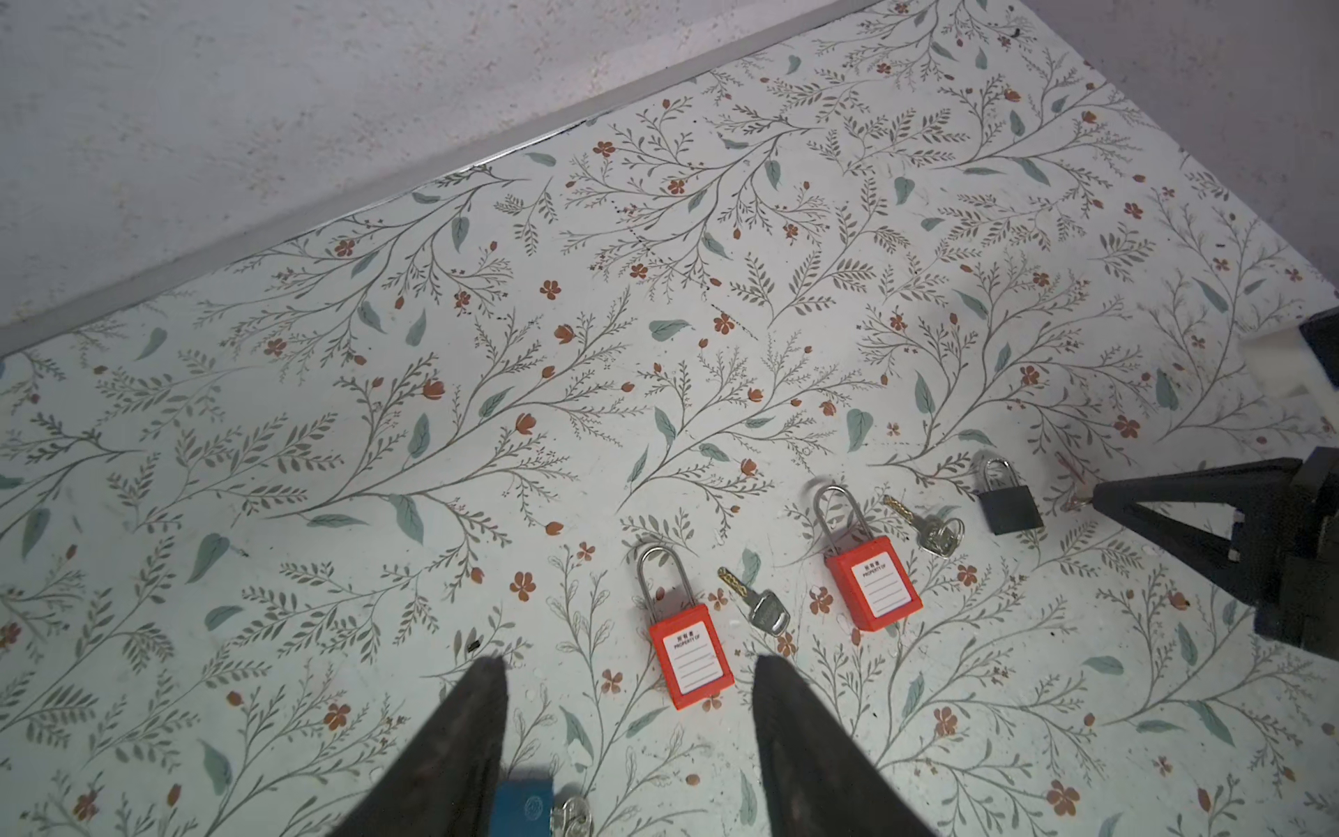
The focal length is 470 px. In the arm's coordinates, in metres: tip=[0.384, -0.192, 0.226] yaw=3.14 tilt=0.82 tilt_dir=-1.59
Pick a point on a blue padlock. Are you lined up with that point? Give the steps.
Blue padlock: at (518, 808)
Going straight down, the gripper lands at: (620, 625)
Error right in the image ≈ -0.056 m
Error up in the image ≈ -0.087 m
Image right, in the arm's axes = (cos(yaw), sin(yaw)) = (cos(3.14), sin(3.14)) = (-1.000, 0.002)
Image up, in the arm's axes = (-sin(yaw), cos(yaw)) = (-0.002, -1.000)
Move = error right × image right + error up × image up = -0.056 × (-1.000, 0.002) + (-0.087) × (-0.002, -1.000) = (0.056, 0.087) m
New position = tip + move = (0.384, -0.192) + (0.056, 0.087) = (0.440, -0.105) m
Distance to move = √(0.056² + 0.087²) = 0.103 m
Lined up (within 0.02 m)? 0.103 ≥ 0.02, so no
